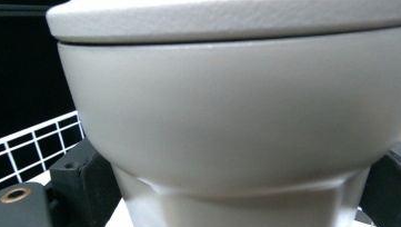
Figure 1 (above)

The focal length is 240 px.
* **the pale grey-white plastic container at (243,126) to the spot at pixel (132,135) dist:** 2 cm
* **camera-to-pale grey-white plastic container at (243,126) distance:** 4 cm
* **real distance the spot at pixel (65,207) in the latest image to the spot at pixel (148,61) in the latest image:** 6 cm
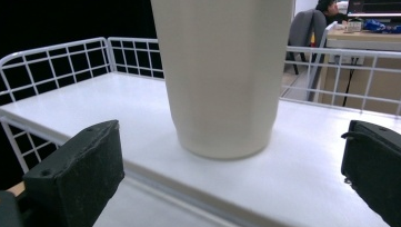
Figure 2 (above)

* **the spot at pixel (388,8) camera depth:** 181 cm
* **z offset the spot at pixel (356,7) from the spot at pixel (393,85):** 59 cm
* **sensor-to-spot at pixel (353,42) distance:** 134 cm
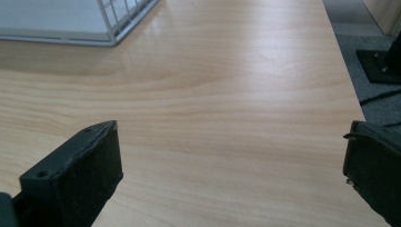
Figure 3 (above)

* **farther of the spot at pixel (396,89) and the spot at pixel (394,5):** The spot at pixel (394,5)
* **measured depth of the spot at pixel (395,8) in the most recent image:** 139 cm
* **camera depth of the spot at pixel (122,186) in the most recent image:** 15 cm
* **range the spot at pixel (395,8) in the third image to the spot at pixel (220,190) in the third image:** 184 cm
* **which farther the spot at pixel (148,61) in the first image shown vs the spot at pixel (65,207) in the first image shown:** The spot at pixel (65,207) in the first image shown
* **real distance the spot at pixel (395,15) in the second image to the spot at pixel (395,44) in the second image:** 82 cm
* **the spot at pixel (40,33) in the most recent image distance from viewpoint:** 28 cm
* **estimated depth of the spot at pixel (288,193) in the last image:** 13 cm
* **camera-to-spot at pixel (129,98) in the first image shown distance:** 5 cm
